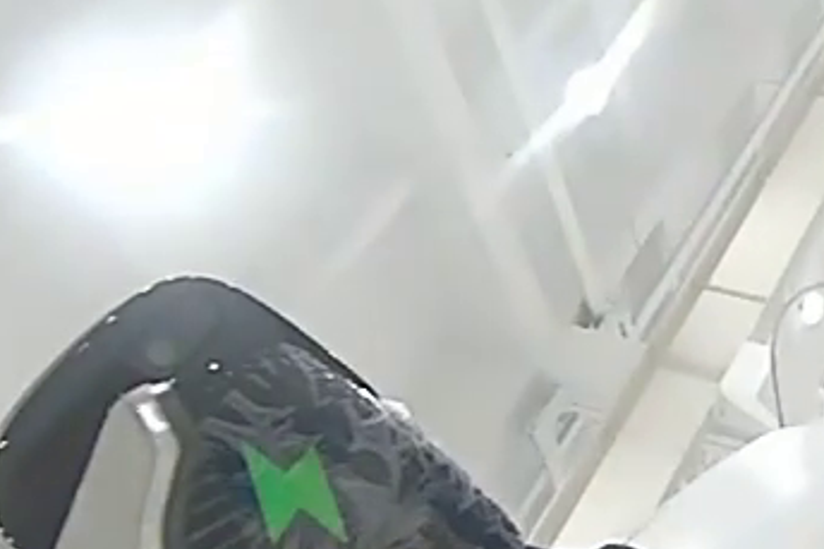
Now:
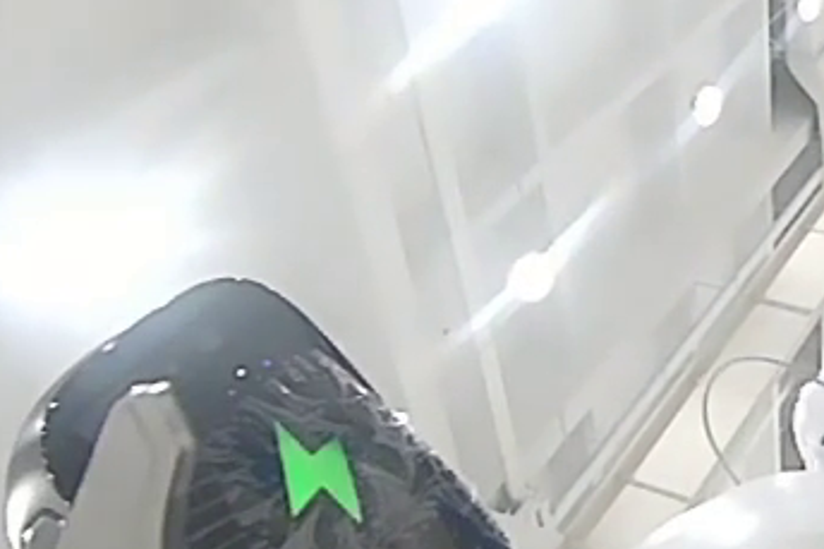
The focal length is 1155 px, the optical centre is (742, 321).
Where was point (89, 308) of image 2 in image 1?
[167, 173]
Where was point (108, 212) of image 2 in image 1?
[151, 81]
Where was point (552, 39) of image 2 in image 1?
out of view
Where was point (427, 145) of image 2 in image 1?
out of view
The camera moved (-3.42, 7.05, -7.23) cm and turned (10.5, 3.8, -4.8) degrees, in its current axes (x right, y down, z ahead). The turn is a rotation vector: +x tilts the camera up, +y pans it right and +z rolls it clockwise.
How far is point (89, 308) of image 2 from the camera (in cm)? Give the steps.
Match in image 1: (167, 173)
Lens distortion: too large to triangulate
Depth by eye ≈ 363.4 cm
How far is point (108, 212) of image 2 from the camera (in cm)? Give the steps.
Match in image 1: (151, 81)
Lens distortion: too large to triangulate
Depth by eye ≈ 362.5 cm
